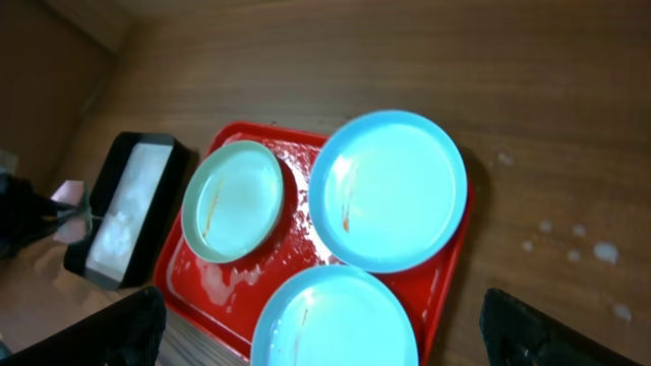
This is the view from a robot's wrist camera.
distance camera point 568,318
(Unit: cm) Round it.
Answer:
29cm
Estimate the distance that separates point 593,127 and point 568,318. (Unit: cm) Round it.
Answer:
19cm
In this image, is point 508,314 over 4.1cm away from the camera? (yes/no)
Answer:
Yes
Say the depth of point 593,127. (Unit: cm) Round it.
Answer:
33cm
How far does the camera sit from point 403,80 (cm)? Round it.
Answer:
44cm
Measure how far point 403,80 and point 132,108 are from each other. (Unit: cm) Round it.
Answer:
60cm
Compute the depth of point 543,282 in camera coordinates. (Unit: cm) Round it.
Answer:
31cm
